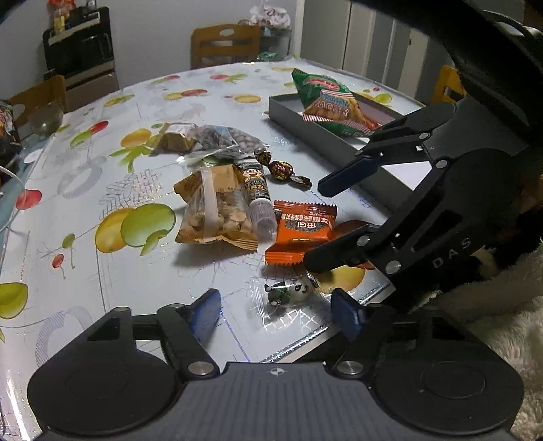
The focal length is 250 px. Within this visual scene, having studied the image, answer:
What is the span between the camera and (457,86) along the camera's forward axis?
0.740m

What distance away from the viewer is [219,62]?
4.334ft

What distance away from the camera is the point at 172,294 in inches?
6.70

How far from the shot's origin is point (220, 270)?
18.6 centimetres

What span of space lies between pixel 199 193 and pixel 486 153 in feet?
0.632

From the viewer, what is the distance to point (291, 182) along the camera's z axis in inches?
10.73

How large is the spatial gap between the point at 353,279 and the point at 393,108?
1.598 ft

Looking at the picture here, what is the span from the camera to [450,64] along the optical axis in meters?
2.517

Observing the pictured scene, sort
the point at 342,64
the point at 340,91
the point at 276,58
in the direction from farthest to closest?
1. the point at 342,64
2. the point at 276,58
3. the point at 340,91

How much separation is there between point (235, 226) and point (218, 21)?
1.668 meters

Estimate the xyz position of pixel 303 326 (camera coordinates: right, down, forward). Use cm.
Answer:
(1.7, 6.2, 16.1)

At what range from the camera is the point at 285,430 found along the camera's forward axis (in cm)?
3.9

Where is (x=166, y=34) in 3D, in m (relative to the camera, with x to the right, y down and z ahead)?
(-0.666, -1.186, 1.054)

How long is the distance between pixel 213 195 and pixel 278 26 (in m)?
1.590

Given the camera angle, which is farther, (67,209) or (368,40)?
(368,40)

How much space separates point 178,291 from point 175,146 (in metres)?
0.210

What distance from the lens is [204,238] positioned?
180 millimetres

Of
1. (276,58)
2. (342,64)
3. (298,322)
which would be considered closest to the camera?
(298,322)

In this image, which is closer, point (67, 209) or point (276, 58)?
point (67, 209)

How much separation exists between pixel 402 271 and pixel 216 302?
0.326 feet

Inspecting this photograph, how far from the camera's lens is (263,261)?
194 millimetres

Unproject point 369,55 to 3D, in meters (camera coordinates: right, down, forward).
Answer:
(0.918, -1.772, 1.960)

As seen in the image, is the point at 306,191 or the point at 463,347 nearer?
the point at 463,347
